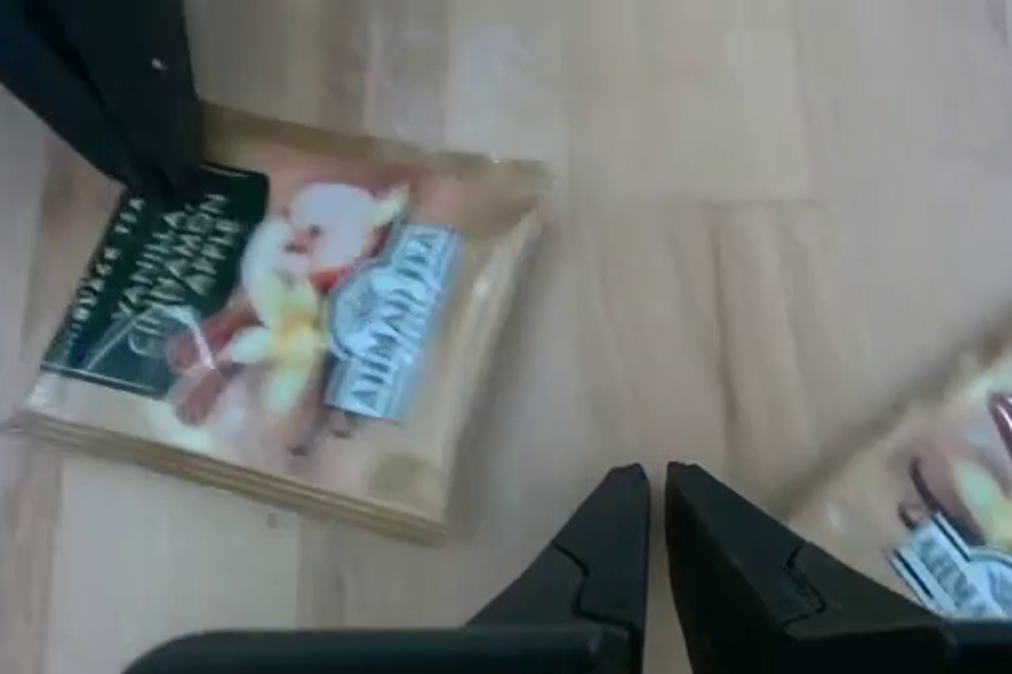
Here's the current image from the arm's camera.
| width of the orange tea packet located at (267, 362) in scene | 7.2 cm |
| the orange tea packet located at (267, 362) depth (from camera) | 10.5 cm |
